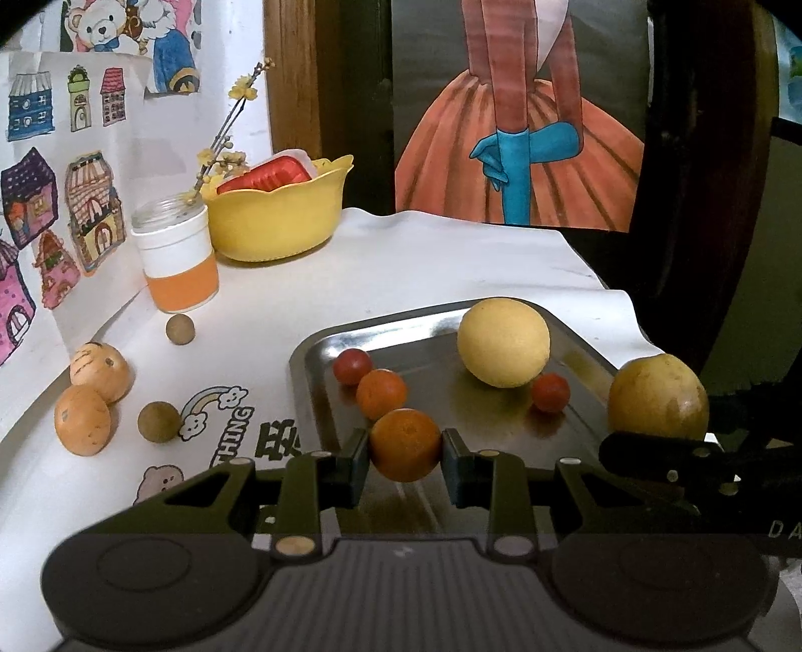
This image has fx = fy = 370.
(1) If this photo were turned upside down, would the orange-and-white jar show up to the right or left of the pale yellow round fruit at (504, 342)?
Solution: right
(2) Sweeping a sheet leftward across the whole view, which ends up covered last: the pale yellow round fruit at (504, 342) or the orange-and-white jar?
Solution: the orange-and-white jar
